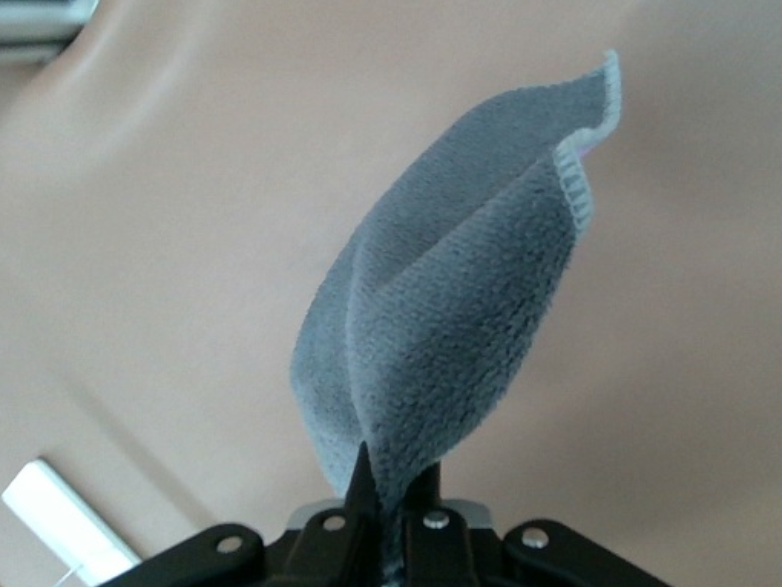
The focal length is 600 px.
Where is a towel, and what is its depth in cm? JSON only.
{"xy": [428, 308], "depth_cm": 14.2}
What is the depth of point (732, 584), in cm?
40.7
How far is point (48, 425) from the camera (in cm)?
60.8
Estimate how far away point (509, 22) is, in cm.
32.8
